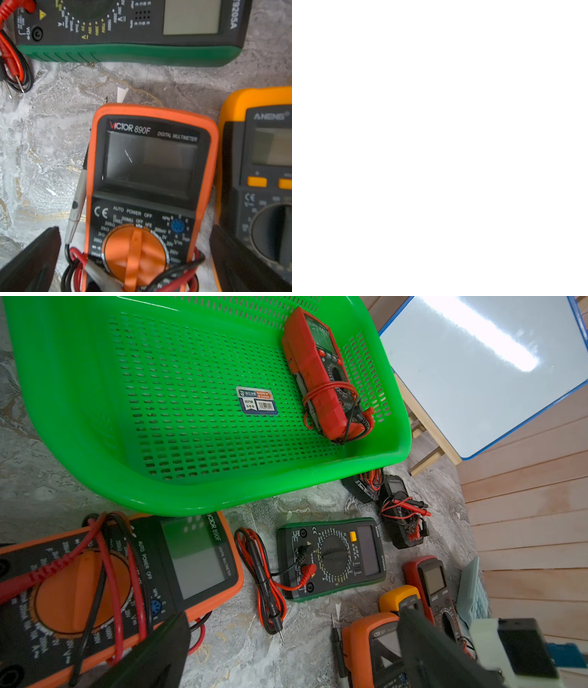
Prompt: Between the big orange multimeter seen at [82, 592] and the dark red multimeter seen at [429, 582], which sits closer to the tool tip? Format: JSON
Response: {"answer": "big orange multimeter"}

